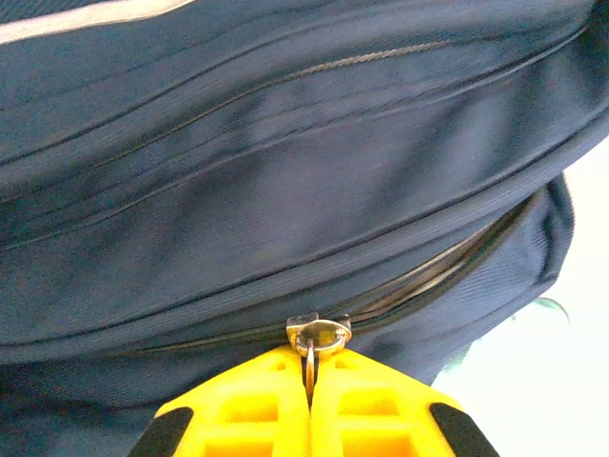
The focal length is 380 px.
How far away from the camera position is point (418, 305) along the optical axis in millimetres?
98

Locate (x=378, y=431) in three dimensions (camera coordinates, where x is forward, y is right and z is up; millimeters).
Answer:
(59, 12, -32)

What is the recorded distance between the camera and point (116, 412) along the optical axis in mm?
91

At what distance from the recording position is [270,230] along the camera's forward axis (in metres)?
0.09

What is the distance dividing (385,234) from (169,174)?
0.178 ft

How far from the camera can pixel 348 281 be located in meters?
0.09

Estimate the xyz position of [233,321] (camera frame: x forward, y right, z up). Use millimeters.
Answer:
(91, -18, -23)

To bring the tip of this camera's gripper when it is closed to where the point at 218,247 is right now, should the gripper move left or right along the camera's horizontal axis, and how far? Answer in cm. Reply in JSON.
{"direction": "left", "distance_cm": 2.2}

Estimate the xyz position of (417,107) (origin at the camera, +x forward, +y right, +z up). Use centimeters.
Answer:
(9.6, 2.9, 3.1)

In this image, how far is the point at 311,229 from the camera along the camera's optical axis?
3.52 inches

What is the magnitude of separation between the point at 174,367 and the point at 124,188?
1.79 inches

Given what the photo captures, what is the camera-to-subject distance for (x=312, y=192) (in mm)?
91

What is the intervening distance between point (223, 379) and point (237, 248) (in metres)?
0.03

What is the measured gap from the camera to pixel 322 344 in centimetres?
8.4

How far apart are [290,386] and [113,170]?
0.213ft

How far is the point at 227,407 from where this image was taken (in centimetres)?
6.8

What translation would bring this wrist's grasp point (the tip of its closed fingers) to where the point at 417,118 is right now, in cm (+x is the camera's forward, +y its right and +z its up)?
(0.3, 2.7, 6.3)

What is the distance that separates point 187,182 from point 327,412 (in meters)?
0.06

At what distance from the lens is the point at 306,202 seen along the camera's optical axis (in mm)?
91

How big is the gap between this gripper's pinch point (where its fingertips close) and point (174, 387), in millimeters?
34

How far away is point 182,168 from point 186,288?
1.14 inches
